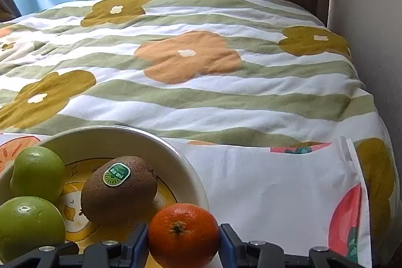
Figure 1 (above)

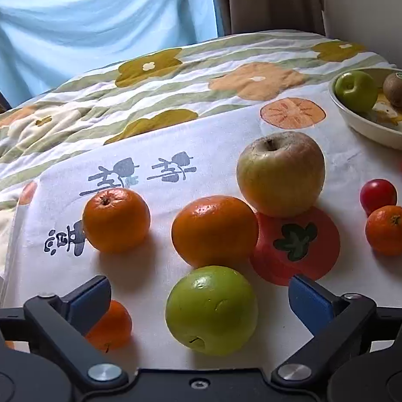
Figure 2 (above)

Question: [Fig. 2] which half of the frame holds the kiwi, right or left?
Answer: right

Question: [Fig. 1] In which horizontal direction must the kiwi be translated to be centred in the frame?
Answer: right

